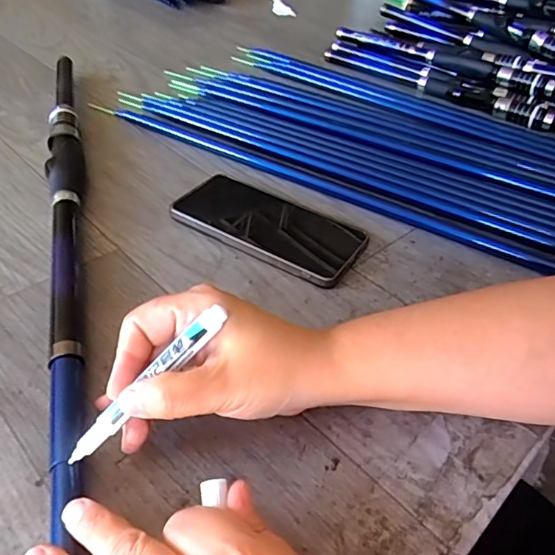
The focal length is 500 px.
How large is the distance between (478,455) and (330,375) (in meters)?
0.103

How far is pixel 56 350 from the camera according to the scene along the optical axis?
30.1 cm

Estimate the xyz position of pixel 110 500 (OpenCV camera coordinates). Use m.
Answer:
(-0.083, 0.112, 0.256)

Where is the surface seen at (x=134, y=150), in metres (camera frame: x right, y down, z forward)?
(-0.149, -0.132, 0.526)

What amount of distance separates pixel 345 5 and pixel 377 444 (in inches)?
45.66

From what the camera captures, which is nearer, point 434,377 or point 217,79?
point 434,377

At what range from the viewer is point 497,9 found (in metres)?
0.768

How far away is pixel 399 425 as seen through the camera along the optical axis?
0.293 m

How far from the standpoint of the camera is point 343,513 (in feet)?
0.832

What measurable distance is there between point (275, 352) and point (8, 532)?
0.151 m

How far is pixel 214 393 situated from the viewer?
0.778ft

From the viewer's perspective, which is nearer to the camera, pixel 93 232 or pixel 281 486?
pixel 281 486

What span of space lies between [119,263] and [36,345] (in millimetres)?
90

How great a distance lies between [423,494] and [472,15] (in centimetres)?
76.8

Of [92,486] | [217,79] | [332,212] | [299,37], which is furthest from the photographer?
[299,37]

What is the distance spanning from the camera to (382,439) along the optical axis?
285 millimetres

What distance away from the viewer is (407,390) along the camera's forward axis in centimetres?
26.9

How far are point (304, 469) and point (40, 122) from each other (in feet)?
1.570

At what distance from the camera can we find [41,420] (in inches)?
11.30

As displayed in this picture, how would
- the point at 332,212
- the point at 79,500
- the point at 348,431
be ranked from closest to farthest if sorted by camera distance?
the point at 79,500 → the point at 348,431 → the point at 332,212

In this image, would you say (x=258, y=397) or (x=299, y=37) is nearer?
(x=258, y=397)

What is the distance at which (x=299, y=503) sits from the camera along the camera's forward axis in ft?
0.843

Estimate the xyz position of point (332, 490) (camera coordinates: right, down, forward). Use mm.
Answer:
(29, 112, 263)
